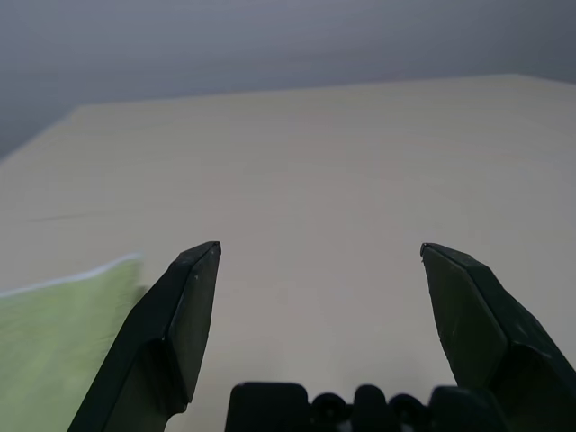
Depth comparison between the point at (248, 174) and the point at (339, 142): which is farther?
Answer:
the point at (339, 142)
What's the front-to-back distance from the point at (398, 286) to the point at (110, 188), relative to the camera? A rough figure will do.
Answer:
18 cm
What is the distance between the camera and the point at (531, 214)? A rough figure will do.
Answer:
36 cm
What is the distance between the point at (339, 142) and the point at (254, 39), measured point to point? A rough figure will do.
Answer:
38 cm
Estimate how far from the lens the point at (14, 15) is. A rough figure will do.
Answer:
72 cm
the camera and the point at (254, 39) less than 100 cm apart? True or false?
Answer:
true
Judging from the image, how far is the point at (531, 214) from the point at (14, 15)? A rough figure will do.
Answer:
97 cm
